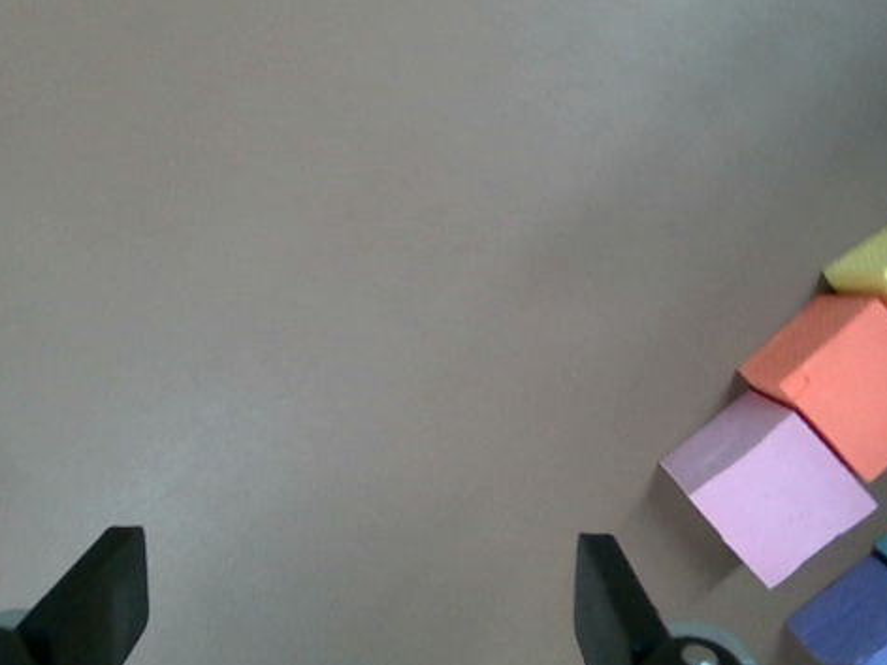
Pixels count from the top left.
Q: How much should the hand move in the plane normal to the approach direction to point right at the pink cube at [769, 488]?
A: right: 7.0 in, down: 1.7 in
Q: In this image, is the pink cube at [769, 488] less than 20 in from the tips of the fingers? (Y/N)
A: Y
